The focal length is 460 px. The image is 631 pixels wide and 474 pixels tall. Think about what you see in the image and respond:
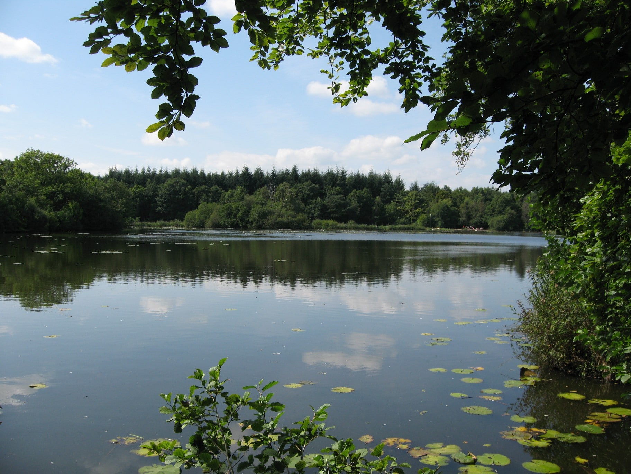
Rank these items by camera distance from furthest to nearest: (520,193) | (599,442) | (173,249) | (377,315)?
(173,249) > (377,315) > (599,442) > (520,193)

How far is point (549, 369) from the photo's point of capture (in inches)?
284

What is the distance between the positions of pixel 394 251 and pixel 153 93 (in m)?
30.1

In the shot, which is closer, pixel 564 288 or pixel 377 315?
pixel 564 288

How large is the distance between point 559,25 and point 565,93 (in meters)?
0.38

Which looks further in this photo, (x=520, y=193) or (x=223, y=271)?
(x=223, y=271)

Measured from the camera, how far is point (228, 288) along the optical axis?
14.5 metres

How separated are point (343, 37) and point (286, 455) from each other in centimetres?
387

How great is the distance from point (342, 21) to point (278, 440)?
12.9ft

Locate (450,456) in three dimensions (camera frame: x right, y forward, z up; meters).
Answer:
(1.34, 4.52, -2.17)

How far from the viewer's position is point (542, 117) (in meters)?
2.41

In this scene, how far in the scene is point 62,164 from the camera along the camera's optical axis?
191ft

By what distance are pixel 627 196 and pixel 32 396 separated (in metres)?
6.97

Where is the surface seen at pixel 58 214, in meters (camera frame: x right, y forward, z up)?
(-29.52, 52.47, 2.53)

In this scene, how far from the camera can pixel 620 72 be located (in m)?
1.97

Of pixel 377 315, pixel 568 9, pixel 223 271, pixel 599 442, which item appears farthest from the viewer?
pixel 223 271

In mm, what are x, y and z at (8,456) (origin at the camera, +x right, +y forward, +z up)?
(-2988, 4441, -2135)

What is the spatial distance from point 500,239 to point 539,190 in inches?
2249

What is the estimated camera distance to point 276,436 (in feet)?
13.3

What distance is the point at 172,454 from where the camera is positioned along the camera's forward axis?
10.4 ft

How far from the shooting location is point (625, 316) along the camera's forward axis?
411cm

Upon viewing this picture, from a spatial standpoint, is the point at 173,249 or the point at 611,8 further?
the point at 173,249

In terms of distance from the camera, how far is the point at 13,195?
46.1 meters
